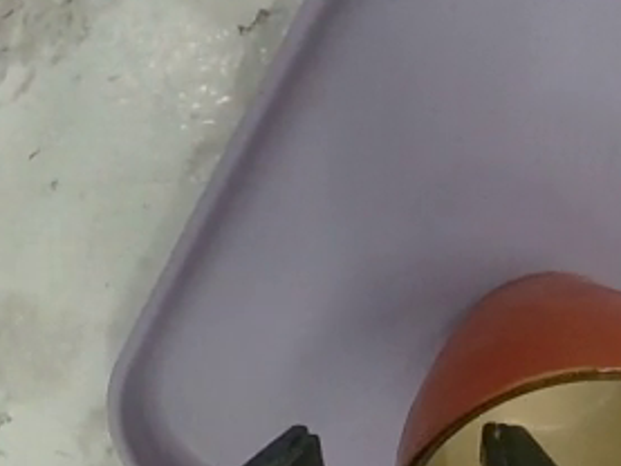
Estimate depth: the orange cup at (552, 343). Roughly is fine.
0.13 m

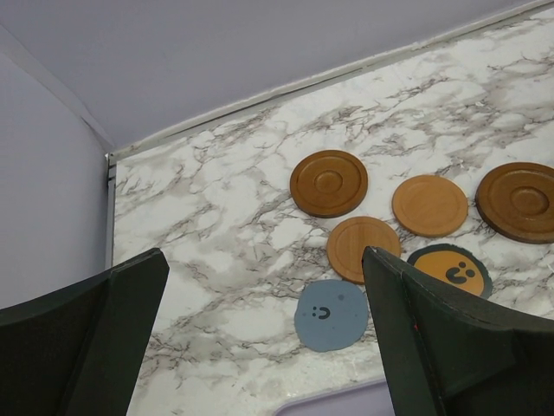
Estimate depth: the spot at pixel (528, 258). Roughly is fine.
0.38 m

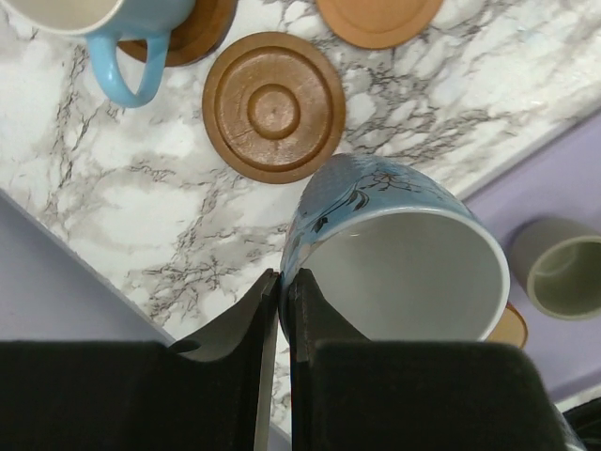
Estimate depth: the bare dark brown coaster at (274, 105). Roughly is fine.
0.28 m

